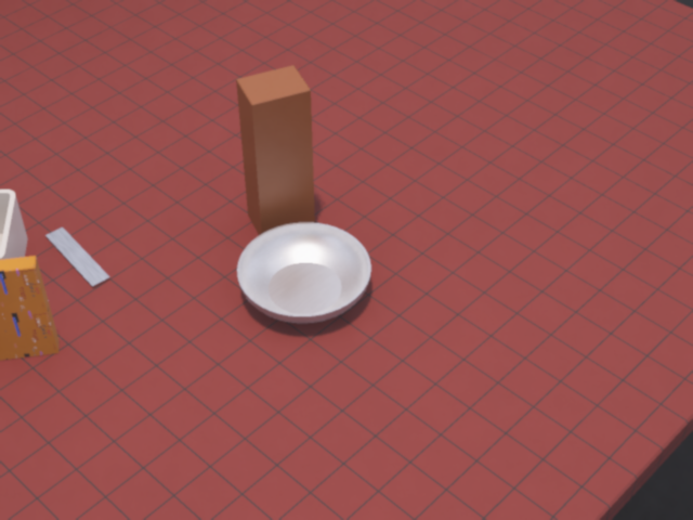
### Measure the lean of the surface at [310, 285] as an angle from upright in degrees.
About 90 deg

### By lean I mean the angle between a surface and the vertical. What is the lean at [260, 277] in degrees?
About 62 deg

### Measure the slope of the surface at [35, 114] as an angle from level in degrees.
About 0 deg

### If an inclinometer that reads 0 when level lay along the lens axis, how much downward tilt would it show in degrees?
About 44 deg

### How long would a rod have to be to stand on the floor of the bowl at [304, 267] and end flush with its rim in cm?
About 2.5 cm

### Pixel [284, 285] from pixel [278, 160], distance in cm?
About 11.1 cm

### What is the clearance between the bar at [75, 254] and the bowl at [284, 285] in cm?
About 12.1 cm

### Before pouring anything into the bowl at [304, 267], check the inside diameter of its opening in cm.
About 11.2 cm

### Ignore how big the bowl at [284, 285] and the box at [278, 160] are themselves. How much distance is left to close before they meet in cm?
About 1.7 cm

